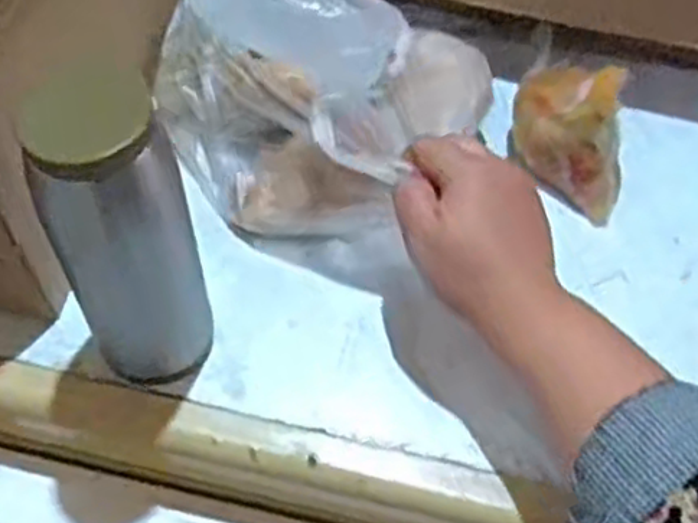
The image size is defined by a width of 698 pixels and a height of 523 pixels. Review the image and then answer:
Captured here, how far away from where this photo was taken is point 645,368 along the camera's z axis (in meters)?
0.452

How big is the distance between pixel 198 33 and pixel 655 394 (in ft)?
1.201

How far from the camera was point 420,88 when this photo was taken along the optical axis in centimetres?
61.5

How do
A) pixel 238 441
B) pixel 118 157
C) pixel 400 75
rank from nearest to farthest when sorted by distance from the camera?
pixel 118 157 → pixel 238 441 → pixel 400 75

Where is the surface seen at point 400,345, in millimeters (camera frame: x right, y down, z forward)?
(32, 53, 587)

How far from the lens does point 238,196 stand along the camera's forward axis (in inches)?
24.00

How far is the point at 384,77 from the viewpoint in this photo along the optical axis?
60.1 cm

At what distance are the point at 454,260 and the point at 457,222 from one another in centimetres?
2.0

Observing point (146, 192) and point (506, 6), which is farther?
point (506, 6)

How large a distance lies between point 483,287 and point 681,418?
11.5 cm

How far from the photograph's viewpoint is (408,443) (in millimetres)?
532

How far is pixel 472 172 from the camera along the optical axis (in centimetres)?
50.0

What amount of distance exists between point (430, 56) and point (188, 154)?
17.6 centimetres

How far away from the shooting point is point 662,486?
39.9cm

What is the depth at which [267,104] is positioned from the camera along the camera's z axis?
590 mm

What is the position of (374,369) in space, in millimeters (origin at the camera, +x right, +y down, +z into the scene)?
(15, 65, 560)

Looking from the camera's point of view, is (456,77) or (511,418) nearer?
(511,418)

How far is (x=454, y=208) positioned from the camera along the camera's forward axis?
493 millimetres

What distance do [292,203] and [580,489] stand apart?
26.3 cm

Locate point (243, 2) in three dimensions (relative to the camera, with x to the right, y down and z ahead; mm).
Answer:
(-66, -162, 577)

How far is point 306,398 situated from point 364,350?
1.85 inches

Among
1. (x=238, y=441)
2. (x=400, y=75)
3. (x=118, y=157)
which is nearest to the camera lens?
(x=118, y=157)

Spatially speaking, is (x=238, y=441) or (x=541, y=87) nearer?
(x=238, y=441)
